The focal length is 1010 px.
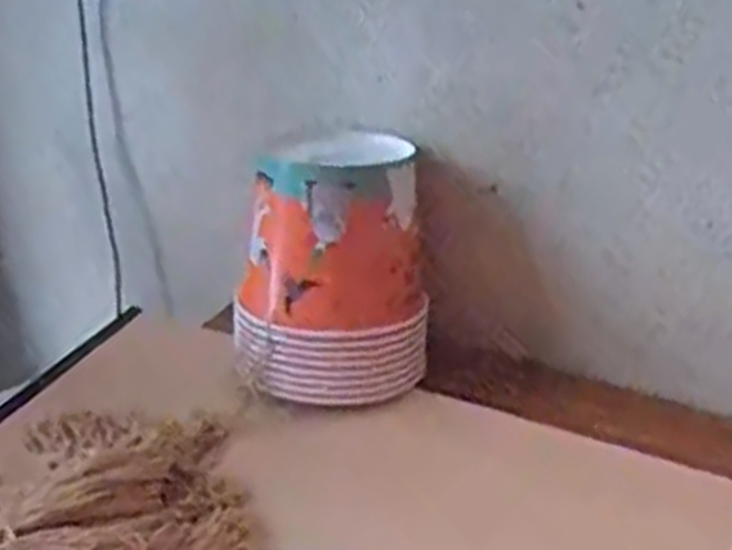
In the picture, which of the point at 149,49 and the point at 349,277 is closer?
the point at 349,277

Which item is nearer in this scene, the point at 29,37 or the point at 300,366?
the point at 300,366

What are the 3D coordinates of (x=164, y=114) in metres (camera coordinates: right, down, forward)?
(-0.216, -0.172, 1.079)

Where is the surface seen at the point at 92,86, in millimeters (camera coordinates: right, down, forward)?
(-286, -197, 1049)

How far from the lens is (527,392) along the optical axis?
2.592 feet

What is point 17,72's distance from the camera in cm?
100.0

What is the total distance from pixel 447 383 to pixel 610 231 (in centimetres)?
17.8

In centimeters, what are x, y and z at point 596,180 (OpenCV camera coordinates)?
(18.4, -7.5, 81.3)

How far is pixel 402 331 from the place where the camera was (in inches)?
31.84

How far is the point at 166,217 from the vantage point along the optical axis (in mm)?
1090

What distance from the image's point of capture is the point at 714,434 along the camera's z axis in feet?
2.374

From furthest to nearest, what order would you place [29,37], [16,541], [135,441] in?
[29,37] > [135,441] > [16,541]

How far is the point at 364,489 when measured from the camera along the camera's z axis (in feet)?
2.622

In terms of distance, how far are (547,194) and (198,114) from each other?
0.420 m

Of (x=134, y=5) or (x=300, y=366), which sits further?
(x=134, y=5)

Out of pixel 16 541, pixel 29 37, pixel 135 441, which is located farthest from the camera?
pixel 29 37

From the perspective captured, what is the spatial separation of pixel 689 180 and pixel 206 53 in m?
0.536

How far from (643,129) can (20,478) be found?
561mm

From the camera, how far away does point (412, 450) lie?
807 millimetres

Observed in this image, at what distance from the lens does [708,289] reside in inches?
30.56

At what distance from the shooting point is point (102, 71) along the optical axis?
3.447 feet

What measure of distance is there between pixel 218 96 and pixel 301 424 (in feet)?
1.424

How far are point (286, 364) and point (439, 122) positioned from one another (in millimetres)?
245
